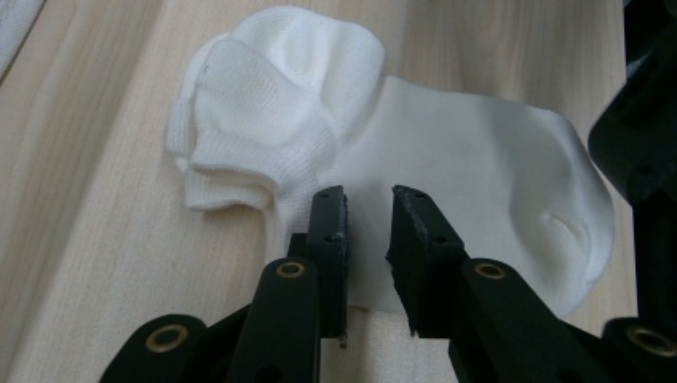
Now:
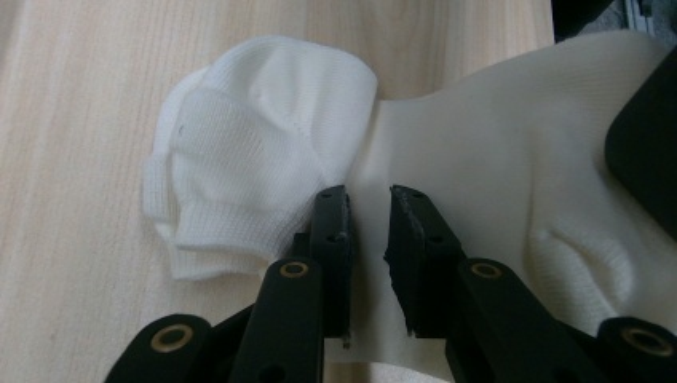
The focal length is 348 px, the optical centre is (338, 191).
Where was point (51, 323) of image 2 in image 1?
[173, 255]
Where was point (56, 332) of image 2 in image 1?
[177, 264]
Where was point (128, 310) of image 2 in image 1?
[238, 253]
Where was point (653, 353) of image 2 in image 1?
on the gripper
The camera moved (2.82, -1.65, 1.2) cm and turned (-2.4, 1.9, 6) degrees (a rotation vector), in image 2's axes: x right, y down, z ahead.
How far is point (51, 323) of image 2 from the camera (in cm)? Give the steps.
Match in image 1: (173, 255)
Lens distortion: small
With the camera's turn undone = (173, 255) rotated by (2.4, -1.9, -6) degrees = (167, 259)
Disparity in x = 167 - 51 = 116 px
Pixels from centre = 167 - 338 = -171 px
Depth = (focal length * move right - pixels from centre * move ahead) / disparity = (348 * 2.82 - (-171) * 1.2) / 116 = (981.36 - (-205.2)) / 116 = 1186.56 / 116 = 10.2 cm
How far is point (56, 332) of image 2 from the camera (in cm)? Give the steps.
Match in image 1: (177, 264)
Lens distortion: small
With the camera's turn undone = (177, 264) rotated by (2.4, -1.9, -6) degrees = (172, 267)
Disparity in x = 172 - 56 = 116 px
Pixels from centre = 172 - 338 = -166 px
Depth = (focal length * move right - pixels from centre * move ahead) / disparity = (348 * 2.82 - (-166) * 1.2) / 116 = (981.36 - (-199.2)) / 116 = 1180.56 / 116 = 10.2 cm
